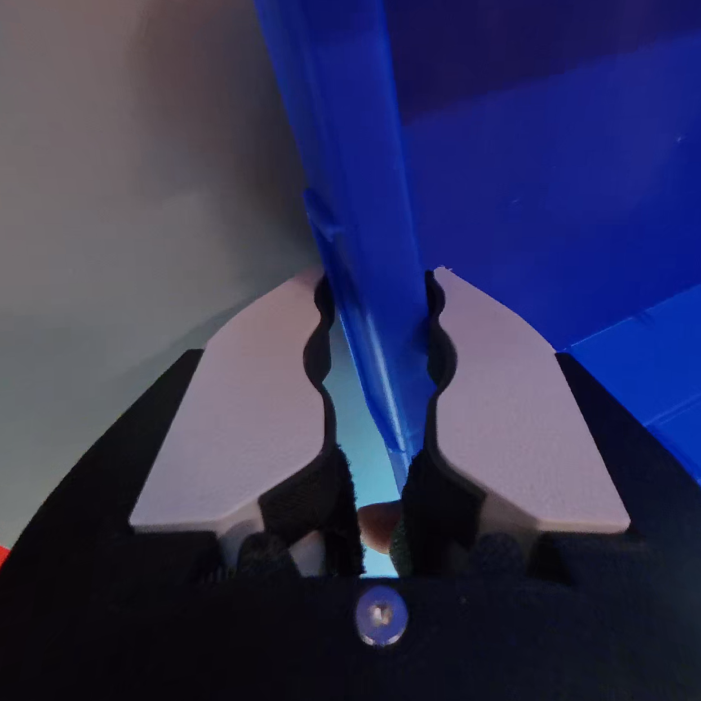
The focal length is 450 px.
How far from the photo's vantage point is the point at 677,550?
0.201 ft

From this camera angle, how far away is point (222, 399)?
8.5 cm

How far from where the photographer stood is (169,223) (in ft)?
0.410

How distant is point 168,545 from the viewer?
6.6 centimetres

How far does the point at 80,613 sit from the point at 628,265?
0.224 m

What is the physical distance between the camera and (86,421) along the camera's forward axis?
0.156 metres

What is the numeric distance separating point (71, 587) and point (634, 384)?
21.3cm

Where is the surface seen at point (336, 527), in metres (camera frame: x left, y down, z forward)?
(0.004, 0.064, 0.179)

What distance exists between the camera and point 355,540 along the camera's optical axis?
0.140 metres

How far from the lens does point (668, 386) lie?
195 millimetres

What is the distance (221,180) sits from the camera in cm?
12.2

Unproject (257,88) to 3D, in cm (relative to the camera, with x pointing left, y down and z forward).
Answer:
(2.3, -6.7, 11.0)

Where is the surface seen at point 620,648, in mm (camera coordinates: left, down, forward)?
(-29, 31, 50)

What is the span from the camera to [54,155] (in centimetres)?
10.7

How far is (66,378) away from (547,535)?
13.9 cm
